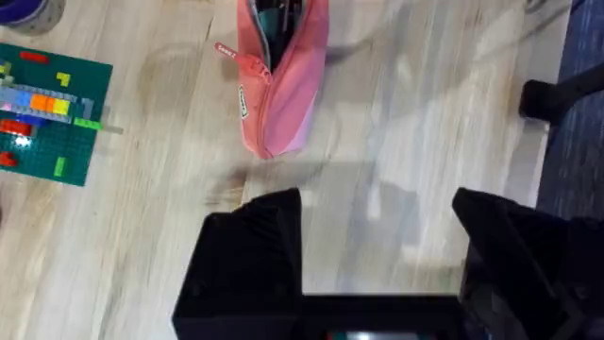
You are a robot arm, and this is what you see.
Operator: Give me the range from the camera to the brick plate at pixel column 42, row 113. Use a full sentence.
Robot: The brick plate at pixel column 42, row 113 has a depth from the camera of 38.4cm.
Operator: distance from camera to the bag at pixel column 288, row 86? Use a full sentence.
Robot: The estimated depth of the bag at pixel column 288, row 86 from the camera is 35.2cm.
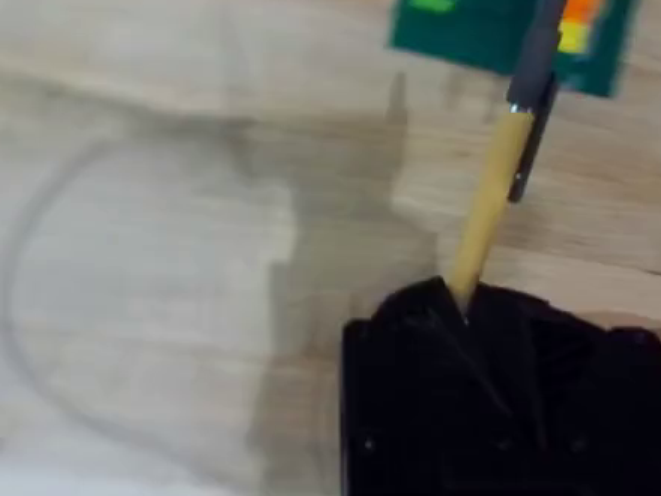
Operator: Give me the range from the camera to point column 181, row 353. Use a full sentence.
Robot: Point column 181, row 353 has a depth from the camera of 34.3cm.
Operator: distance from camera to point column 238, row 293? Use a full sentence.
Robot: The estimated depth of point column 238, row 293 from the camera is 34.6cm.
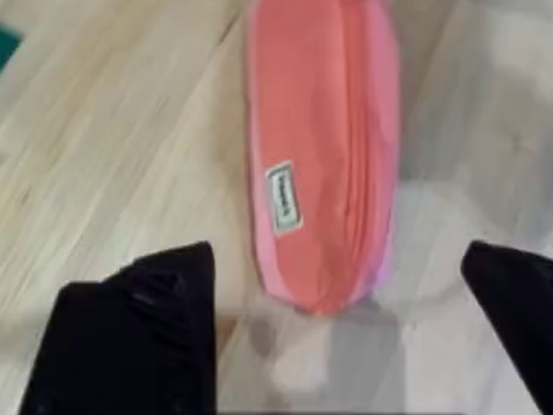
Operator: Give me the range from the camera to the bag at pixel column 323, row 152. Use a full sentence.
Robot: The bag at pixel column 323, row 152 has a depth from the camera of 28.7cm.
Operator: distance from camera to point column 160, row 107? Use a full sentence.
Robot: The estimated depth of point column 160, row 107 from the camera is 35.0cm.
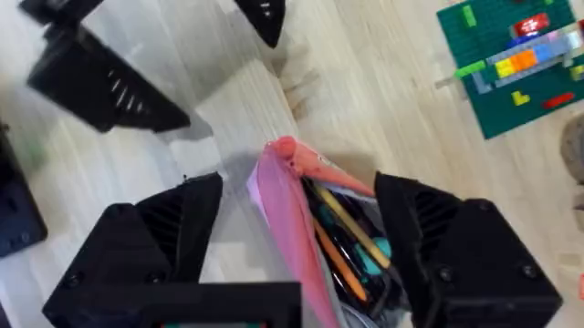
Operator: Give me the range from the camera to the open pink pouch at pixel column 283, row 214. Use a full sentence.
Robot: The open pink pouch at pixel column 283, row 214 has a depth from the camera of 30.6cm.
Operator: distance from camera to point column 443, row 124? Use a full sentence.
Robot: The estimated depth of point column 443, row 124 from the camera is 38.9cm.
